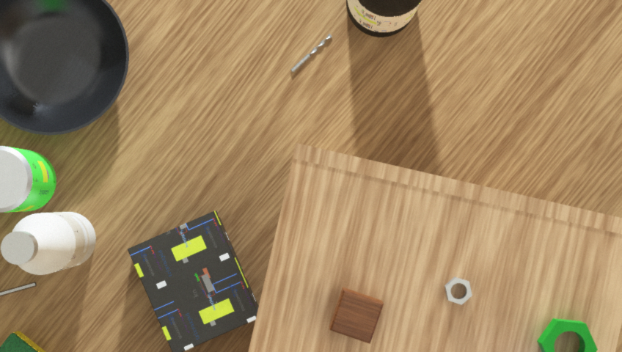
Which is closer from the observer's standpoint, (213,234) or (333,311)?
(333,311)

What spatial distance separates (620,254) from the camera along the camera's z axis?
987mm

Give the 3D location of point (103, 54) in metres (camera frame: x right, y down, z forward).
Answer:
(-0.225, -0.131, 1.330)

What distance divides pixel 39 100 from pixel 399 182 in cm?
50.9

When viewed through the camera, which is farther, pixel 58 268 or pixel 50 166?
pixel 50 166

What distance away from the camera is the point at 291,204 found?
0.988m

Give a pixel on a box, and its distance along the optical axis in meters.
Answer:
[194, 282], 1.285 meters

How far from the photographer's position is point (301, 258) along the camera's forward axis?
0.987 m

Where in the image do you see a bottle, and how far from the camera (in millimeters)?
[49,242], 1160 millimeters

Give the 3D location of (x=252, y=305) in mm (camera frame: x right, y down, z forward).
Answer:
(-61, 135, 1285)

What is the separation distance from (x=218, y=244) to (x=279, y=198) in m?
0.093

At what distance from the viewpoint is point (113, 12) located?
129.9 cm

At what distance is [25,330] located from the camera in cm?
133.2

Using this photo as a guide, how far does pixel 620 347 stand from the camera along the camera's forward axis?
133.1 centimetres

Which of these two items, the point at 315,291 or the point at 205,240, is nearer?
the point at 315,291

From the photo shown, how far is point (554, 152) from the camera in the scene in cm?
133.6

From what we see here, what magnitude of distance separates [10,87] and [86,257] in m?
0.201

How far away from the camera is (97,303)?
1.333m

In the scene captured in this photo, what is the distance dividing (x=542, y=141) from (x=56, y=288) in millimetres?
552
